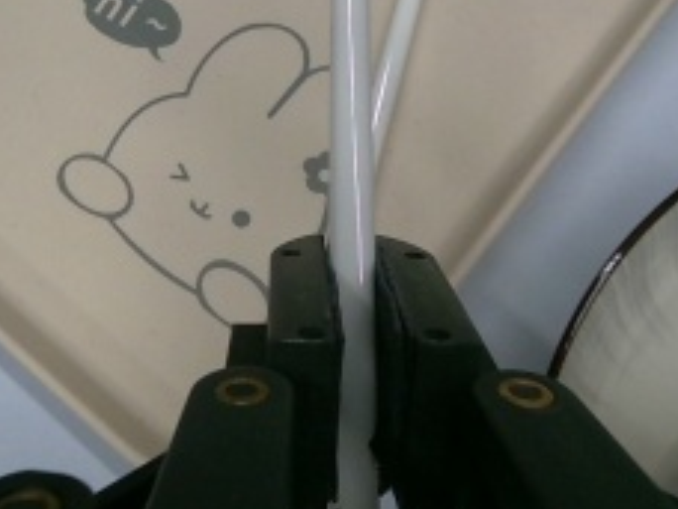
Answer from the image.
Tell me how far into the scene pixel x=239, y=409 sits, measured from the camera.
2.6 in

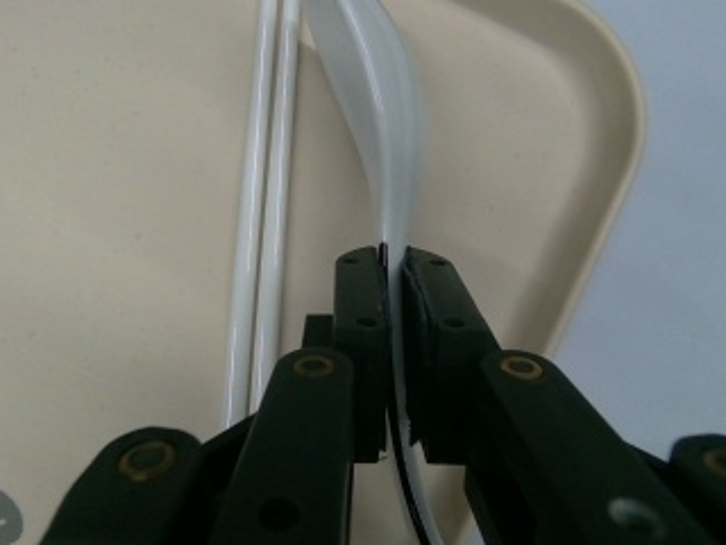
Tell me how far into the scene pixel x=41, y=450 sits, measured from the camera.
4.8 in

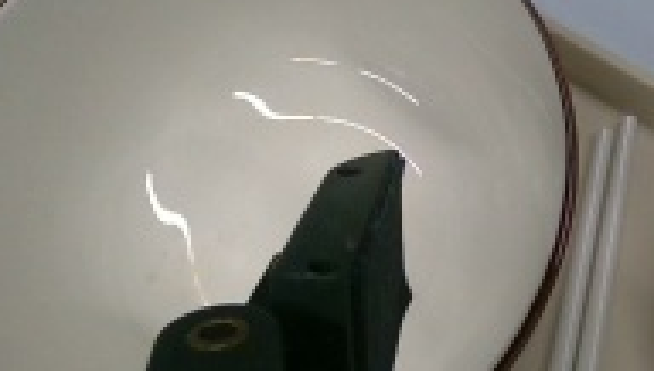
Tell me how far into the scene pixel x=260, y=188 sits, measured from the camera.
7.4 in

